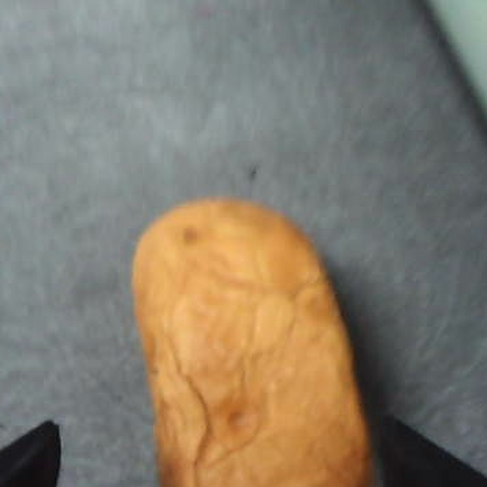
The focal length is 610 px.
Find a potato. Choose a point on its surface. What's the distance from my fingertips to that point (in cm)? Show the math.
Where the fingertips would meet: pixel (224, 439), depth ≈ 12.3 cm
Potato: pixel (264, 454), depth ≈ 12.3 cm
Forward = object depth − fingertip depth = 12.3 − 12.3 = 0.0 cm
Right of the fingertips ≈ 0.8 cm
Down from the fingertips ≈ 0.3 cm
Total distance = √(forward² + right² + down²) = √(0.0² + 0.8² + 0.3²) = 0.9 cm
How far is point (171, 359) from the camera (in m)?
0.131
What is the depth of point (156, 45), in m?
0.215
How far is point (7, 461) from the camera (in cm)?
10.2
